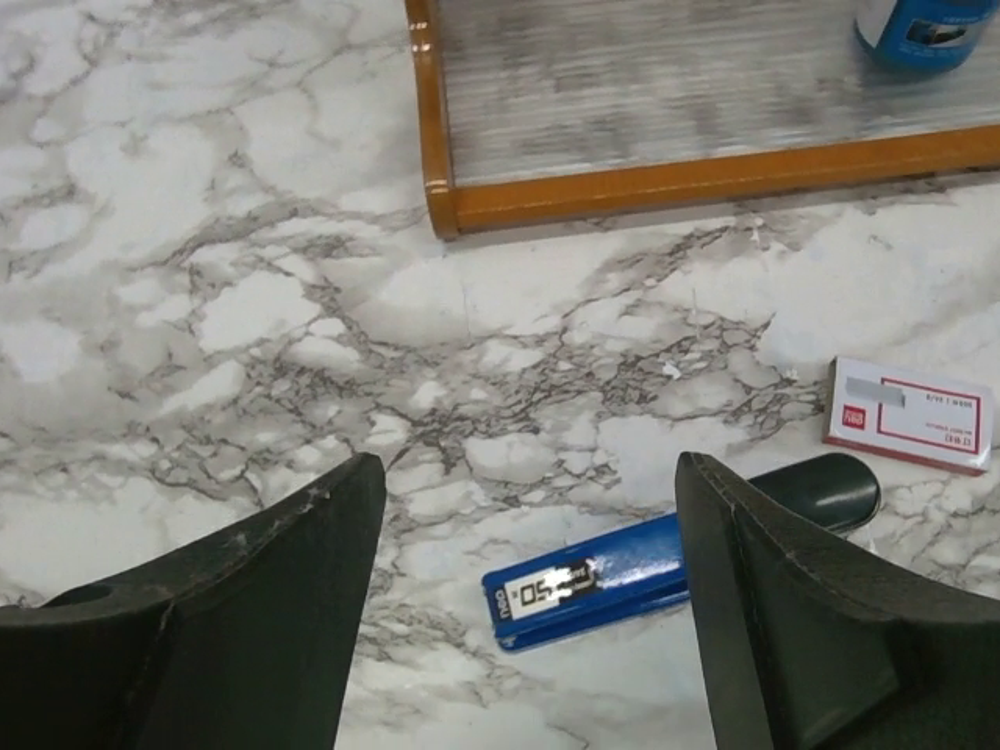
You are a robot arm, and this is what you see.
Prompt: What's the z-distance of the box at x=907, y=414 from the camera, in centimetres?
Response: Looks like 29.2 cm.

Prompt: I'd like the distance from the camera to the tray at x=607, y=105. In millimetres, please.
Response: The tray at x=607, y=105 sits about 367 mm away.

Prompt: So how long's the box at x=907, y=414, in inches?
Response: 2.7 in or so.

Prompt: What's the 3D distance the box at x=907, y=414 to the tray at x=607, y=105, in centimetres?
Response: Somewhere around 22.0 cm.

